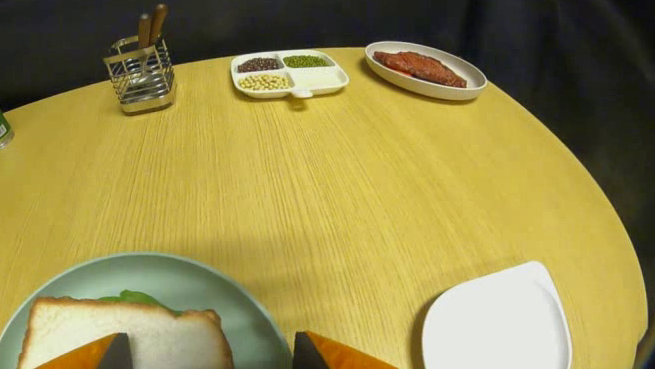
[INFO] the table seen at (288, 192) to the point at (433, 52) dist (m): 0.46
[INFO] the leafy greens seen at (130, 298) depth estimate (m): 0.17
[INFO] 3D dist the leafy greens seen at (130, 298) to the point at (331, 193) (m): 0.19
